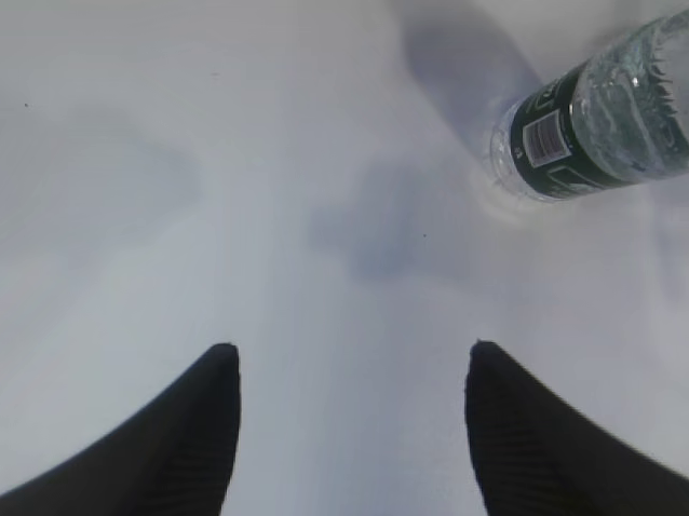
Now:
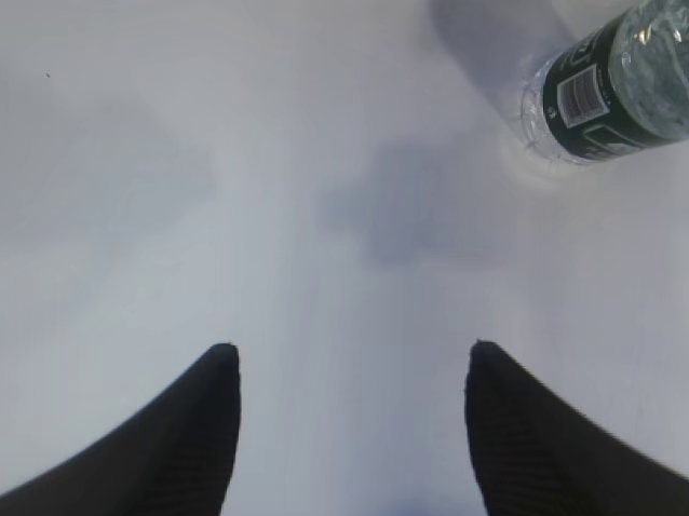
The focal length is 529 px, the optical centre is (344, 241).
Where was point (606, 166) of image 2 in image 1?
[570, 204]
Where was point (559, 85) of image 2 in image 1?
[525, 128]
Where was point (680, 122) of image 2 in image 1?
[637, 166]
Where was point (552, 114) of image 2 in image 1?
[519, 154]
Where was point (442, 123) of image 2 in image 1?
[414, 158]
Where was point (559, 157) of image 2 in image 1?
[526, 194]
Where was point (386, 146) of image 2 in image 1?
[360, 179]
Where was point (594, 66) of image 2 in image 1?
[557, 111]
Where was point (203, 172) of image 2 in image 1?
[178, 200]
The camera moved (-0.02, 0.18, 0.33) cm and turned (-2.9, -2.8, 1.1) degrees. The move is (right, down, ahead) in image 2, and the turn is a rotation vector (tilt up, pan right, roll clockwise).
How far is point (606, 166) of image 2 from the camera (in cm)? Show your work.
Match in image 1: (570, 204)
Lens distortion: small
Without the rotation = (570, 204) rotated by (2.9, 2.8, -1.1) degrees = (601, 171)
Parallax in x = 601 - 606 = -5 px, too small to triangulate
Depth ≈ 29.1 cm
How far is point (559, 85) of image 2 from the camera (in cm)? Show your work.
Match in image 1: (525, 128)
Lens distortion: small
Without the rotation = (525, 128) rotated by (2.9, 2.8, -1.1) degrees = (554, 93)
Parallax in y = 93 - 85 = 8 px, too small to triangulate
Depth ≈ 24.0 cm
